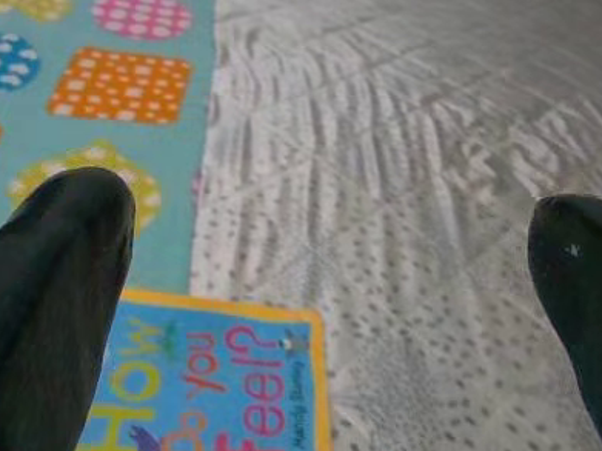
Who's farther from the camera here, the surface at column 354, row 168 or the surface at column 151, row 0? surface at column 151, row 0
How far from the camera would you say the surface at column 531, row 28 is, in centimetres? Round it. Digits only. 101
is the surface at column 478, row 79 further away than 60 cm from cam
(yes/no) Yes.
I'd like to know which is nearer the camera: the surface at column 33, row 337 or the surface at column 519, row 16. surface at column 33, row 337
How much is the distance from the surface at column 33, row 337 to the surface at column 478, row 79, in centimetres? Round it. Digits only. 84
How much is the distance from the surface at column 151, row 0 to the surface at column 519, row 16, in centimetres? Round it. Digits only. 62
